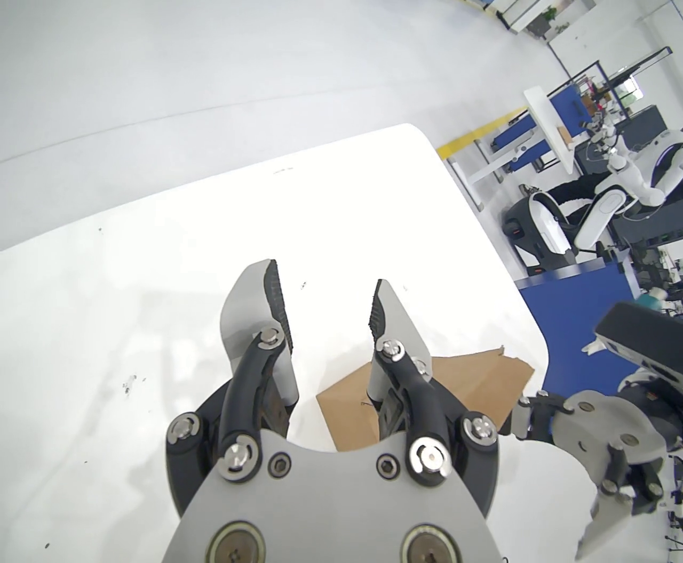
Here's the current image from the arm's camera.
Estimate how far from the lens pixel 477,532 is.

Pixel 477,532 sits about 4.8 cm away.

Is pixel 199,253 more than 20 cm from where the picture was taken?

Yes.

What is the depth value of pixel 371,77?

185.9 cm from the camera.

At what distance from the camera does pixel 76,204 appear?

Approximately 76.9 cm.

